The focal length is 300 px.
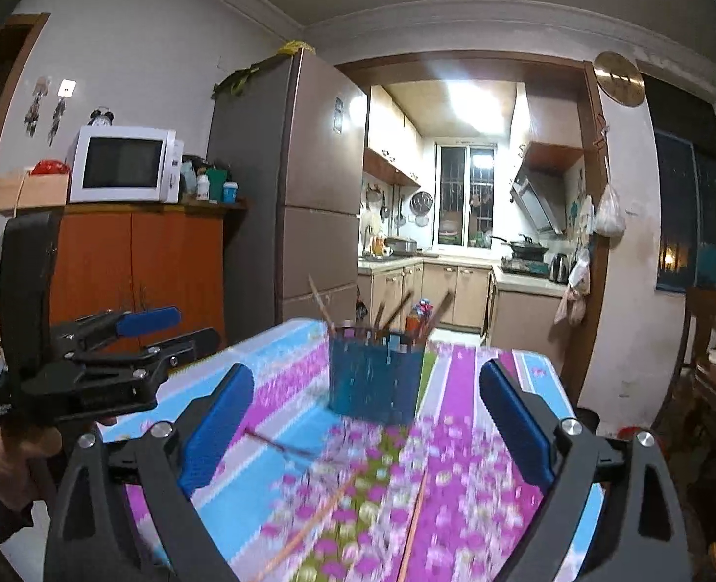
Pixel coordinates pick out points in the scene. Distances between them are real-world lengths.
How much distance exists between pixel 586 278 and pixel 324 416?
146.6 centimetres

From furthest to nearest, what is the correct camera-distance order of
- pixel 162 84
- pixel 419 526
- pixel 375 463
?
pixel 162 84, pixel 375 463, pixel 419 526

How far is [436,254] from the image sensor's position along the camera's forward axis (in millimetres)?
3434

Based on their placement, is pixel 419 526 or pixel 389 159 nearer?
pixel 419 526

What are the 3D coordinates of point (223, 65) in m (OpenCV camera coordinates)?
(-0.758, -1.239, 1.189)

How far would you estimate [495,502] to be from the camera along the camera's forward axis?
26.6cm

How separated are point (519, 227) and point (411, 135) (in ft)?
5.460

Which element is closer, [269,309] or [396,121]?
[269,309]

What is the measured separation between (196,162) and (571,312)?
1.910 metres

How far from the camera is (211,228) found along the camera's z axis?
1.042 metres

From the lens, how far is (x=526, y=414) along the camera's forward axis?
0.080 meters

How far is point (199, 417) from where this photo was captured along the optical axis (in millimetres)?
80

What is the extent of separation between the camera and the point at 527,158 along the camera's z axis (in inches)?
68.44

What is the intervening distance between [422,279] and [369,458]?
3034 mm

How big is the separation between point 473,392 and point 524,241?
2178mm

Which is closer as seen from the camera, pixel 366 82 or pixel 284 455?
pixel 284 455

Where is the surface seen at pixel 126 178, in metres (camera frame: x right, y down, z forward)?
(-0.716, -0.339, 0.669)

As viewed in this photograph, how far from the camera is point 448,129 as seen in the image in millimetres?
3075

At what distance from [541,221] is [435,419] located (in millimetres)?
2478

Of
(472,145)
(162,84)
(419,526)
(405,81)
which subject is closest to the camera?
(419,526)

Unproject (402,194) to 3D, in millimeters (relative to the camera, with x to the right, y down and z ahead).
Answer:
(559, -1221, 3658)

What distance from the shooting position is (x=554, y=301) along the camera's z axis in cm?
148.6

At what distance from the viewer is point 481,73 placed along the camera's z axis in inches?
53.05
